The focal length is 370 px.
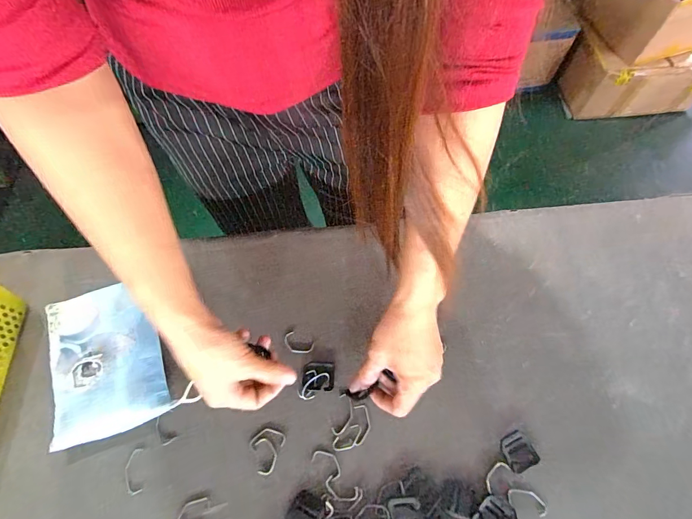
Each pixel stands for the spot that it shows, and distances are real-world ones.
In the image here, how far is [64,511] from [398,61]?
502 mm

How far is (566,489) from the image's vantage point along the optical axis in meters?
0.359

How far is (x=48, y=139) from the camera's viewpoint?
0.252 metres

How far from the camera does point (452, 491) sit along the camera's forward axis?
0.359 meters

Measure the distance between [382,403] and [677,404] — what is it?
0.316 metres

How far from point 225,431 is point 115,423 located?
105 mm

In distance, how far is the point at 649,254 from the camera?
1.482 feet

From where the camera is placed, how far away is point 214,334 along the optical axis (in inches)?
12.15

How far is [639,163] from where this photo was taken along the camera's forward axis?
1272 millimetres

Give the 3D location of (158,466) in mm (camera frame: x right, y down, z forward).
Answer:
(-191, 212, 374)

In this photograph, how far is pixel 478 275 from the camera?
0.445 metres

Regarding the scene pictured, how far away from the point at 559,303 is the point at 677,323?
129mm

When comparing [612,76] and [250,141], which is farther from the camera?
[612,76]

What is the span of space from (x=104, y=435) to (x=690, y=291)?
0.669 meters

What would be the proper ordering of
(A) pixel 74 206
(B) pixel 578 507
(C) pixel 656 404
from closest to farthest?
(A) pixel 74 206, (B) pixel 578 507, (C) pixel 656 404

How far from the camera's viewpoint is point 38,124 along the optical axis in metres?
0.247

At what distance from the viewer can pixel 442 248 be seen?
0.307 m

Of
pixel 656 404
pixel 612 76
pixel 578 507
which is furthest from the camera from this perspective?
pixel 612 76

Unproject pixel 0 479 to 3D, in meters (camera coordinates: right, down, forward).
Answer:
(-0.354, 0.225, 0.375)

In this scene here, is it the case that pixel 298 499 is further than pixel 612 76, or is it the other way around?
pixel 612 76

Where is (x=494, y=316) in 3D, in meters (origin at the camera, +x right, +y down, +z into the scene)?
(0.174, 0.067, 0.428)

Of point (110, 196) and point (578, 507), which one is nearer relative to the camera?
point (110, 196)

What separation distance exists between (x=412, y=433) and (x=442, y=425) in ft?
0.105
